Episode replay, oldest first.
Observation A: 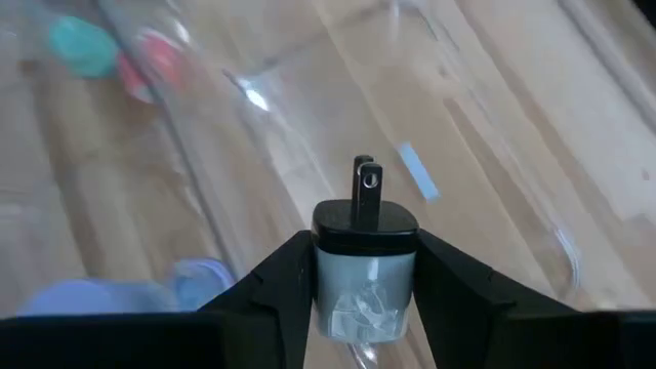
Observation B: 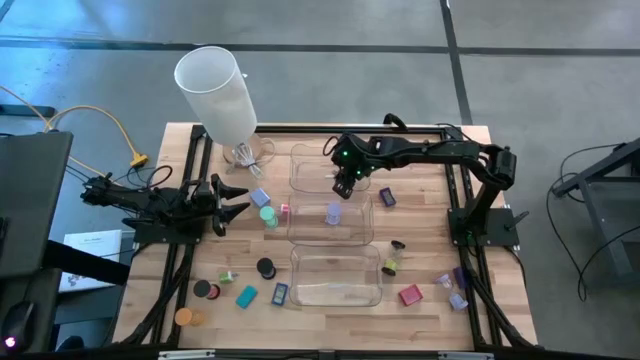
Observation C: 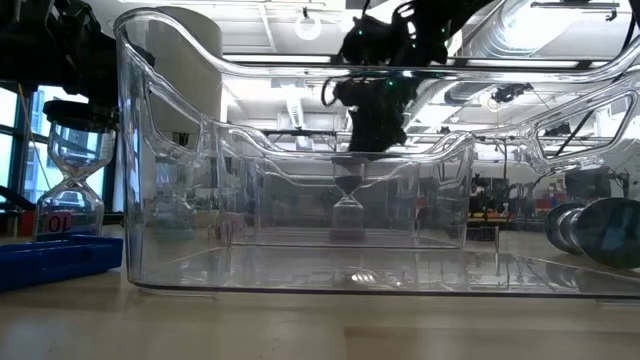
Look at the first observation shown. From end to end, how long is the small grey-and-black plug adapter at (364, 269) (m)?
roughly 0.053 m

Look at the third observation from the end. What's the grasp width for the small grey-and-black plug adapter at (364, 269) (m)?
roughly 0.027 m

